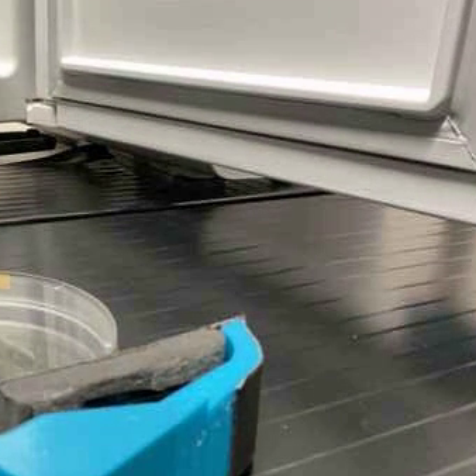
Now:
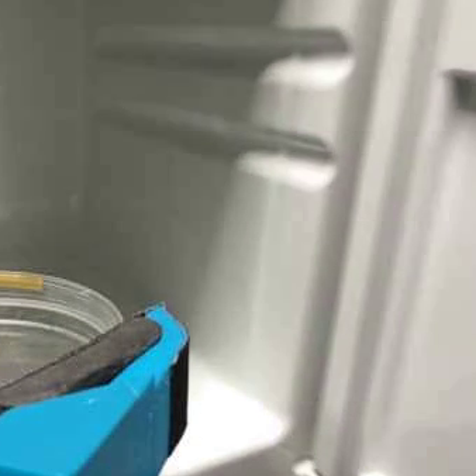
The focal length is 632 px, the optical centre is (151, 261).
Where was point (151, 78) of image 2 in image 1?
out of view
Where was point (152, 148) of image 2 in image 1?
out of view
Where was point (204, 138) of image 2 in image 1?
out of view
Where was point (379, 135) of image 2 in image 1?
out of view
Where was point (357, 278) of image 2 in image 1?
out of view
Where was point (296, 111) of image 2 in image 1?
out of view
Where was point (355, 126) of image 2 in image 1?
out of view
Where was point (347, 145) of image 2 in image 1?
out of view
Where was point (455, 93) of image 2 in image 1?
out of view
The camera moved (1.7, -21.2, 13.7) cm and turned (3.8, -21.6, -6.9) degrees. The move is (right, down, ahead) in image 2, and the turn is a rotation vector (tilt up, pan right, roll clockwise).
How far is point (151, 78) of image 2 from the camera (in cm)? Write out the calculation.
Same point in image 1: out of view, so can't triangulate
Depth by eye ≈ 43.3 cm
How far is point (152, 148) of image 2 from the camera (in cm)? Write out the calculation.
Same point in image 1: out of view, so can't triangulate
Depth by eye ≈ 44.3 cm
